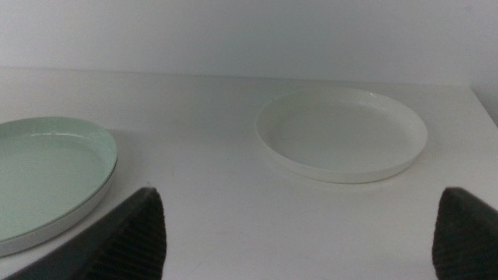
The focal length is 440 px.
**Question:** Project the fingertip-to-mint green bowl at (39, 160) vector onto the approach axis: how long is it?
**Answer:** 293mm

**Question:** Tell me whether the mint green bowl at (39, 160) is left or right of the end effector.
**Answer:** left

